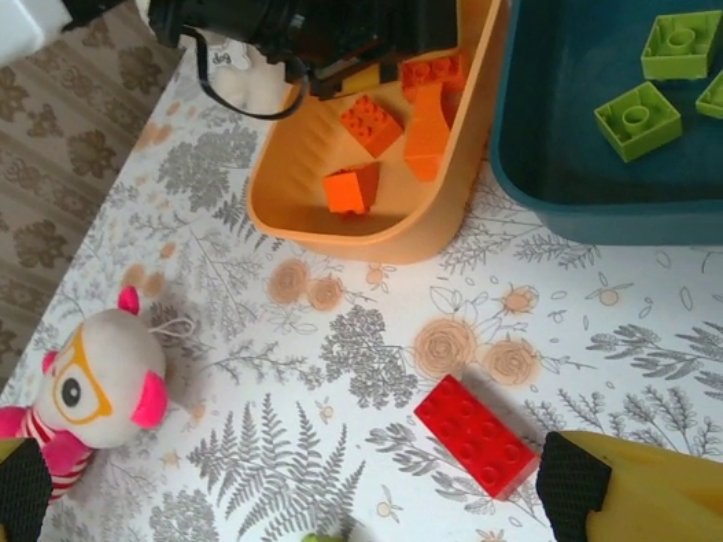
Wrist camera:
The width across the orange brick at 368,120 works out to 3 centimeters.
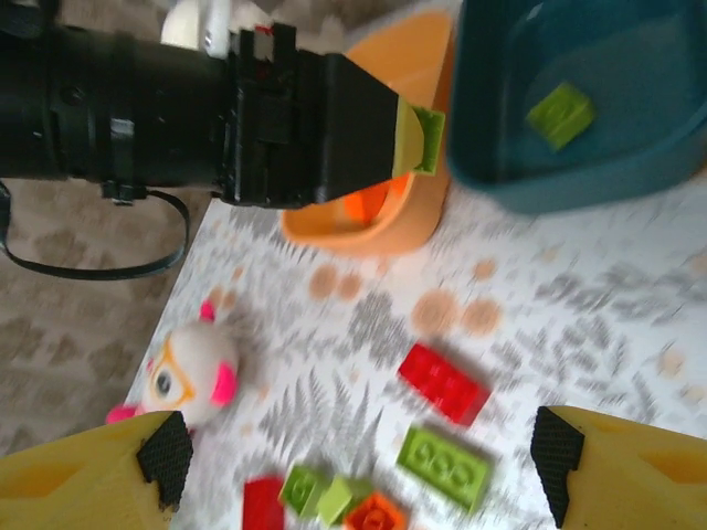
The width across the light green lego at 457,474 works out to 3 centimeters.
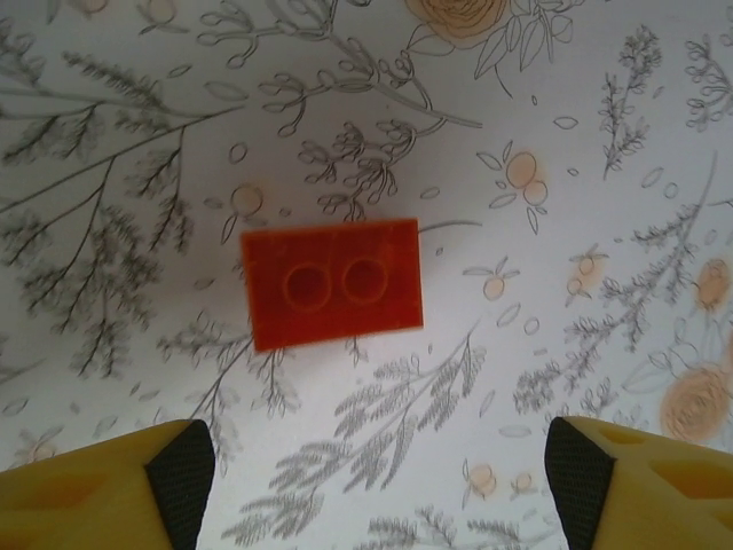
The width across the square orange plastic brick at 332,281 works out to 3 centimeters.
